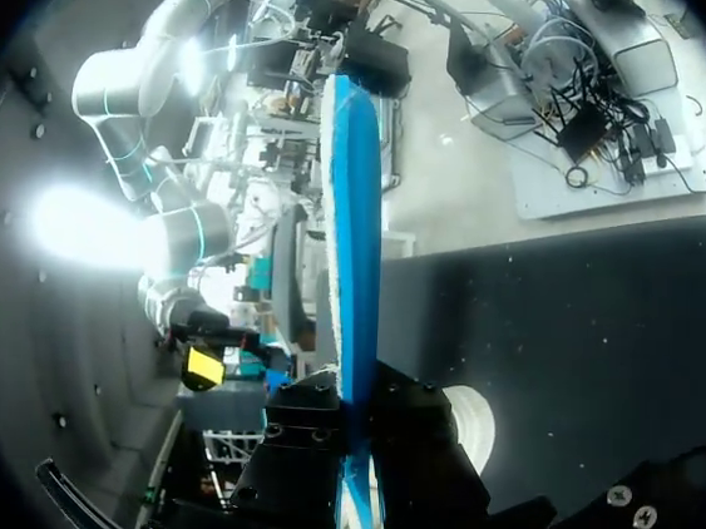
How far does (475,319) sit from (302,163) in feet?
12.954

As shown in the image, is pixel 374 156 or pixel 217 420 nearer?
pixel 374 156

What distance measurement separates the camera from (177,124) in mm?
3942

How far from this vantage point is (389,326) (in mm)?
351

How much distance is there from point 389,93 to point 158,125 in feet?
13.941

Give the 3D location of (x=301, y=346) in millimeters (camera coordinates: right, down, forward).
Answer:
(-282, 449, 1386)

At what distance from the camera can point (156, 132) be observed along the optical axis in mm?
3295

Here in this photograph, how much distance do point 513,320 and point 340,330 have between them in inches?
6.40

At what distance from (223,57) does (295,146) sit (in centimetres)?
385.4

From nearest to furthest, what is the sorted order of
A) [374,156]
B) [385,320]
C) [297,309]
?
[374,156], [385,320], [297,309]

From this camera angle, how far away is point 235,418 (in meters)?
1.531

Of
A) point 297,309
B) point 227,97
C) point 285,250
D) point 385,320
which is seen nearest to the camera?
point 385,320

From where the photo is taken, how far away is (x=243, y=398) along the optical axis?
1.542 meters

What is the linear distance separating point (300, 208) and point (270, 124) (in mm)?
995

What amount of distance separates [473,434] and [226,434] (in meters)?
4.403

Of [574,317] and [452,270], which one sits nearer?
[574,317]

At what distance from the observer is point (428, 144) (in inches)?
57.35

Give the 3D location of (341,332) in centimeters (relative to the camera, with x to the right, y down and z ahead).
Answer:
(-0.3, 2.0, 7.5)

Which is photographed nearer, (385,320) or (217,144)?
(385,320)

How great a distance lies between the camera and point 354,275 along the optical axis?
0.068 metres

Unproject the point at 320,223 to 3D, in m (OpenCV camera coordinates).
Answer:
(-0.170, -0.213, 1.373)

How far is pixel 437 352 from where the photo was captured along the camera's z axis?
0.255 m

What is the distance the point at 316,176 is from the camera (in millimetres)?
3091
